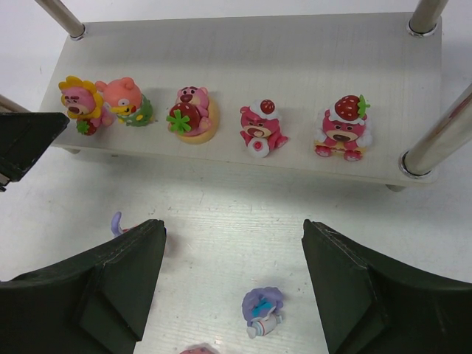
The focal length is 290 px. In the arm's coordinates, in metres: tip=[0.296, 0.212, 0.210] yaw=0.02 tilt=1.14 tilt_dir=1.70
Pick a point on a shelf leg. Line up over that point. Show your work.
Shelf leg: pixel (77, 33)
Spot straight below the gripper: (272, 235)
Offset right in the image ≈ -0.269 m
Offset up in the image ≈ 0.292 m
Image right, in the arm's axes = (cos(yaw), sin(yaw)) = (cos(0.02), sin(0.02)) = (1.000, 0.020)
Image up, in the arm's axes = (-sin(yaw), cos(yaw)) = (-0.020, 1.000)
Move = offset right · image right + offset up · image up = -0.269 · (1.000, 0.020) + 0.292 · (-0.020, 1.000) = (-0.275, 0.287) m
Target = tip + move = (0.296, 0.212) + (-0.275, 0.287) = (0.021, 0.499) m
Distance to move = √((-0.275)² + 0.287²) = 0.397 m
Lined up already (within 0.02 m)? 0.397 ≥ 0.02, so no
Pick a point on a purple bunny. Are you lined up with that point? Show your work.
Purple bunny: pixel (262, 302)
Spot straight below the gripper: (272, 235)
Offset right in the image ≈ -0.005 m
Offset up in the image ≈ -0.066 m
Image right, in the arm's axes = (cos(yaw), sin(yaw)) = (cos(0.02), sin(0.02)) = (1.000, 0.020)
Image up, in the arm's axes = (-sin(yaw), cos(yaw)) = (-0.020, 1.000)
Move = offset right · image right + offset up · image up = -0.005 · (1.000, 0.020) + (-0.066) · (-0.020, 1.000) = (-0.004, -0.066) m
Target = tip + move = (0.296, 0.212) + (-0.004, -0.066) = (0.292, 0.146) m
Distance to move = √((-0.004)² + (-0.066)²) = 0.066 m
Lined up (within 0.02 m)? 0.066 ≥ 0.02, so no
